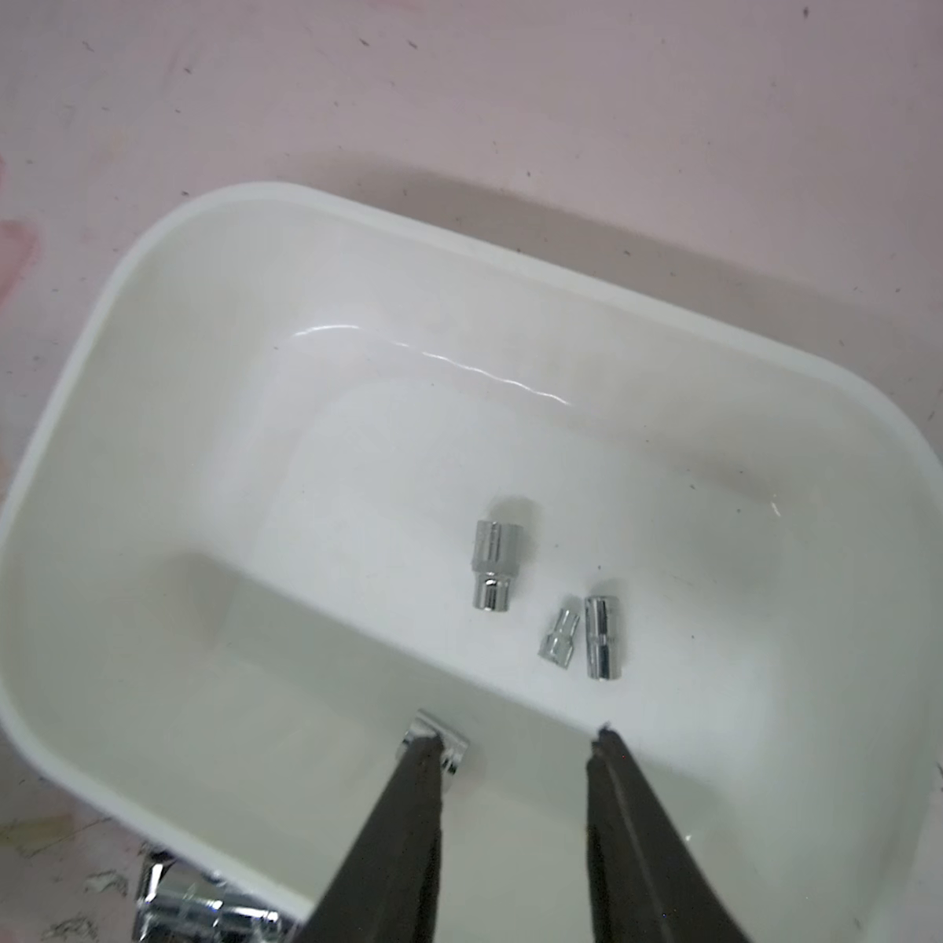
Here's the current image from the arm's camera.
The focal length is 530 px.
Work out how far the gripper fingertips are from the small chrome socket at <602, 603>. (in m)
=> 0.103
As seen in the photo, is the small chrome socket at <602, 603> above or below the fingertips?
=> above
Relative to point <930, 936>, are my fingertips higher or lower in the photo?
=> higher
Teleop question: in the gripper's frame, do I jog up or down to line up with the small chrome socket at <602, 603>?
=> down
